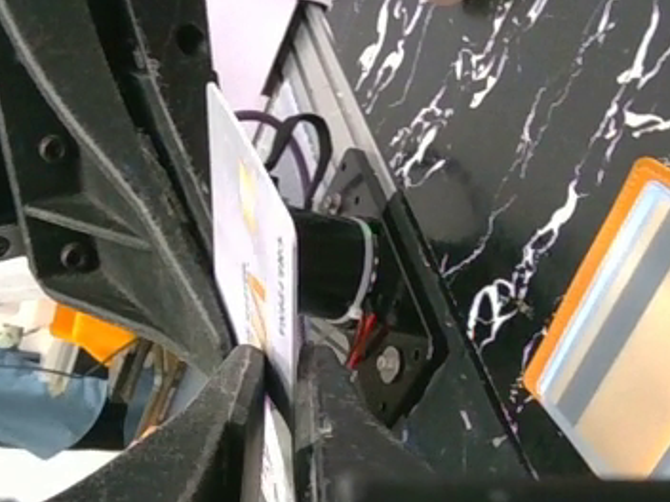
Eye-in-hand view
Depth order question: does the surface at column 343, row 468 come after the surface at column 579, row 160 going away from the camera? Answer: no
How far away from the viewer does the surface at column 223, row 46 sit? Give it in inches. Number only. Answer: 28.6
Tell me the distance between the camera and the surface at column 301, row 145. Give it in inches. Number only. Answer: 25.9
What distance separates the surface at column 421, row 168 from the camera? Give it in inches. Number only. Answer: 18.5
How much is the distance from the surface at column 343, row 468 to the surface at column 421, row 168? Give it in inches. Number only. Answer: 15.5
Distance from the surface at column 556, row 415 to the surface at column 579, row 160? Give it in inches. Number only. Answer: 4.2
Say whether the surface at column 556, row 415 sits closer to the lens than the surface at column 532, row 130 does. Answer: yes
